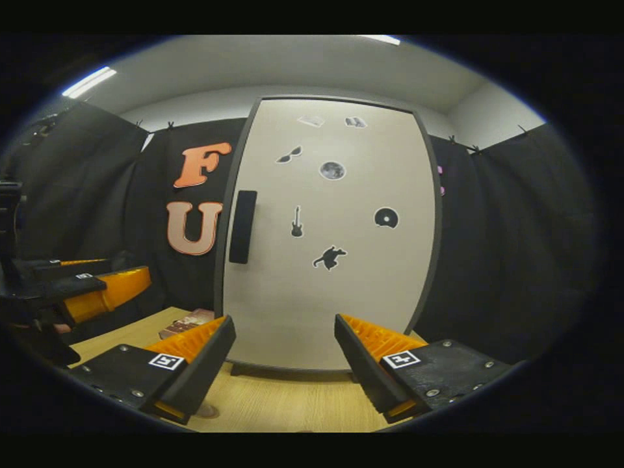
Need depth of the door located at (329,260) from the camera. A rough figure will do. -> Somewhere near 0.32 m.
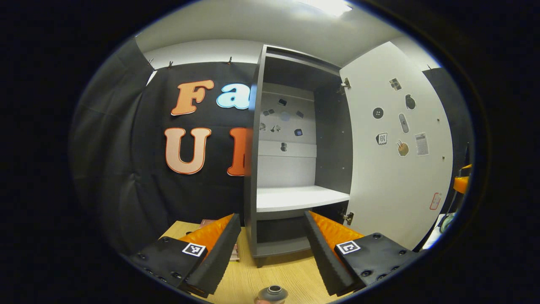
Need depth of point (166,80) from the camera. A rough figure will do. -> Somewhere near 0.66 m.
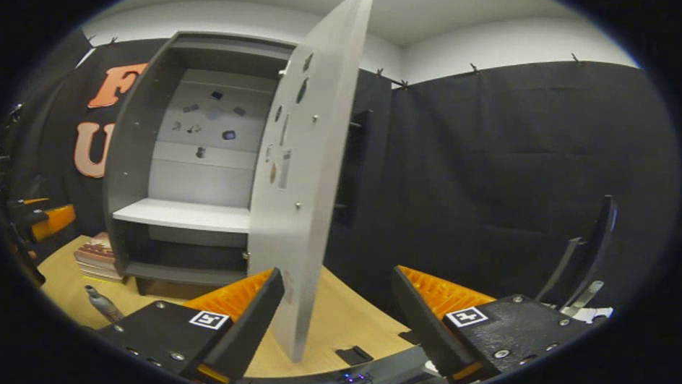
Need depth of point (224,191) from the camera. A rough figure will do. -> Somewhere near 0.76 m.
